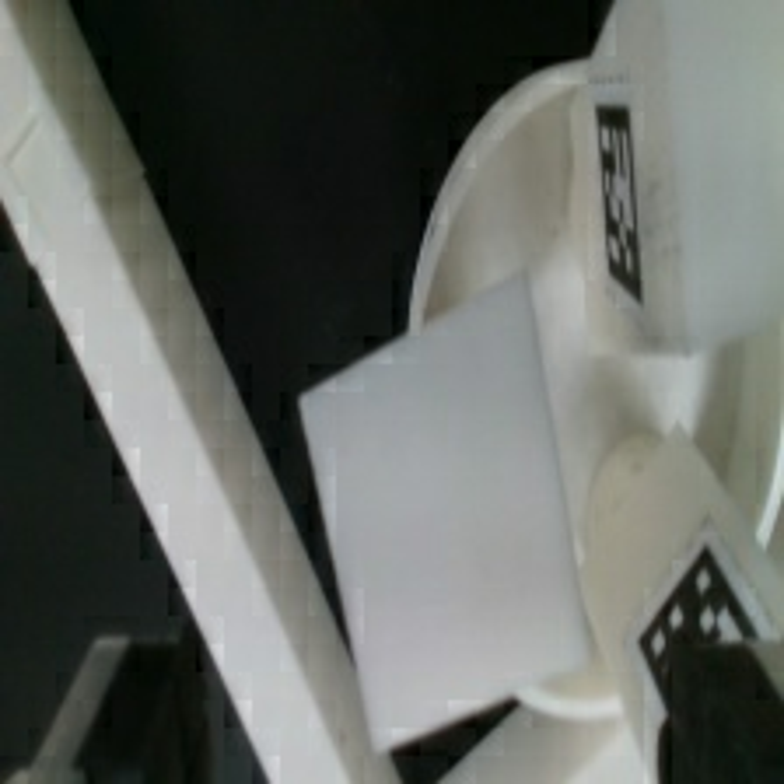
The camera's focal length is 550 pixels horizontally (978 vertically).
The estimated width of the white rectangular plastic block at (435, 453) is 0.035 metres.
